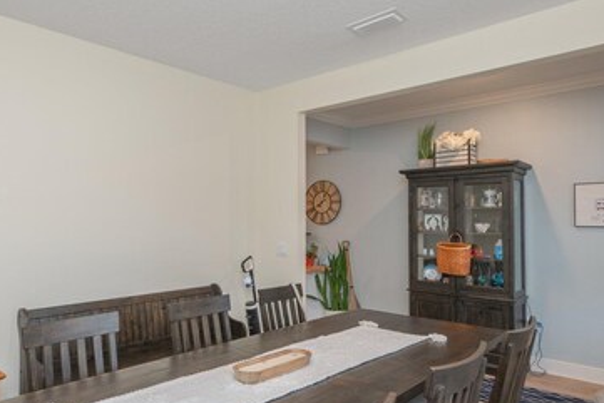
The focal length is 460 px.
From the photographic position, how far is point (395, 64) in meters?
3.61

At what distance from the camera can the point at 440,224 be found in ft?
15.8

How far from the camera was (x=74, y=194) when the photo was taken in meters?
2.95

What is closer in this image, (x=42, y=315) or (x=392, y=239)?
(x=42, y=315)

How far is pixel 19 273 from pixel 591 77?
4798 millimetres

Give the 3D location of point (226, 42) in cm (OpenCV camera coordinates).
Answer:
(-53, -107, 321)

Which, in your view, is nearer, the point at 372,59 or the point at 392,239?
the point at 372,59

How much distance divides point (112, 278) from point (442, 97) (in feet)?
11.9

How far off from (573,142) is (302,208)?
252cm

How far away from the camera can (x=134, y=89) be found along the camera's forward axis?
3379 mm

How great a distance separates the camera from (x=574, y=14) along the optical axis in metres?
2.96

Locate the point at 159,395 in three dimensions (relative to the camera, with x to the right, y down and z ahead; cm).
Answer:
(-52, 71, 155)

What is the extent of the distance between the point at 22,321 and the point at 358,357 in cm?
194

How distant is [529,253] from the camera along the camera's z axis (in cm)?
475

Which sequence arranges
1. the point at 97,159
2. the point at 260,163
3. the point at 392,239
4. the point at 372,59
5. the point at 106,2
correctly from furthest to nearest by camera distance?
the point at 392,239
the point at 260,163
the point at 372,59
the point at 97,159
the point at 106,2

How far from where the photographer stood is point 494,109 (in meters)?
5.04

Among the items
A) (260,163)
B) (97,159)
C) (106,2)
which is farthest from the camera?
(260,163)

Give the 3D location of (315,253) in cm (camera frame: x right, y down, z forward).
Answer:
(14, 71, 619)

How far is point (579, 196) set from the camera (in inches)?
179

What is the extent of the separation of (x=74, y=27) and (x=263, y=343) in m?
2.28

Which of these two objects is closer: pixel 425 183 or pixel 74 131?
pixel 74 131

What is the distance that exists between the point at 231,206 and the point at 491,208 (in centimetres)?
240

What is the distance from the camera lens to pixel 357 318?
299 centimetres
